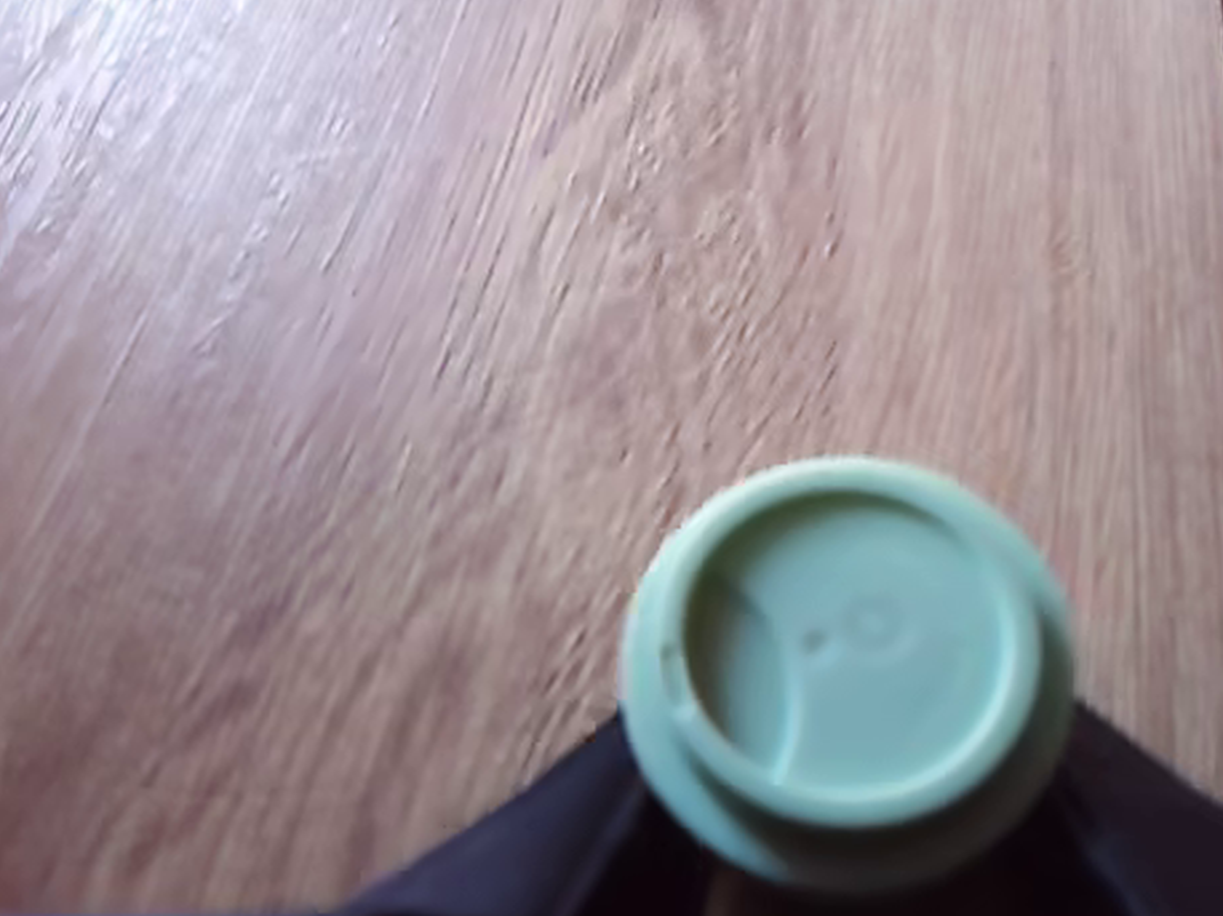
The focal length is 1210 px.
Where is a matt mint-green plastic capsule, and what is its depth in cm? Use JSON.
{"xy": [847, 668], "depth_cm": 8.7}
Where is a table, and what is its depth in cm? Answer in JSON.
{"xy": [465, 292], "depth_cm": 16.9}
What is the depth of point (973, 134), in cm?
18.1
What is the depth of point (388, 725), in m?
0.135
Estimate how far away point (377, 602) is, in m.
0.144
